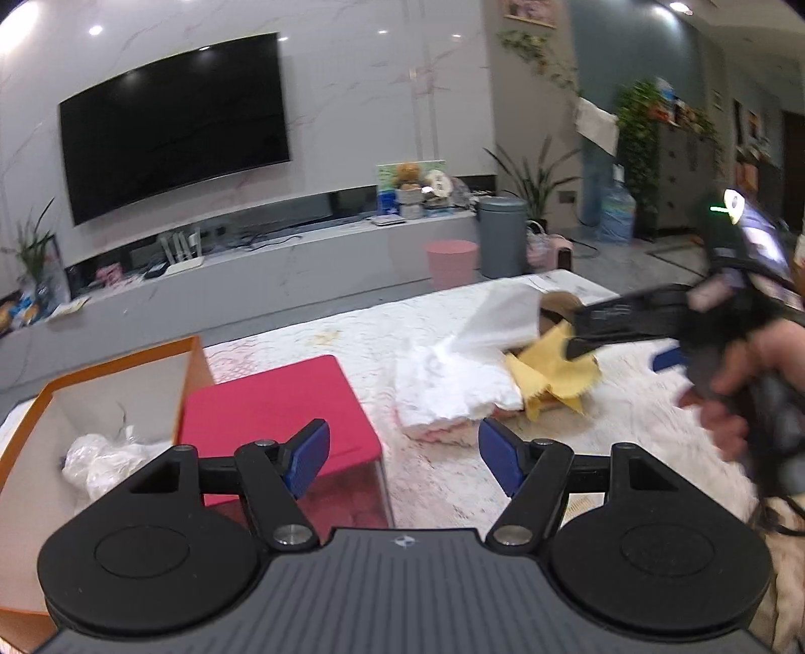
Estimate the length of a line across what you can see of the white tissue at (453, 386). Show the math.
Actual size ≈ 15.8 cm
Edges: (400, 427), (538, 324)
Apparent size = √((538 - 400)² + (427 - 324)²) = 172 px
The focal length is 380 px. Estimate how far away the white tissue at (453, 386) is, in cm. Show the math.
Distance = focal length × actual size / apparent size = 380 × 15.8 / 172 = 34.9 cm
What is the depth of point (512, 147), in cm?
204.9
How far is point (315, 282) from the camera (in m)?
1.76
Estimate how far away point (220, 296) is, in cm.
161.7
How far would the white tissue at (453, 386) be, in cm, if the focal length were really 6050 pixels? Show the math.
Distance = focal length × actual size / apparent size = 6050 × 15.8 / 172 = 555.8 cm
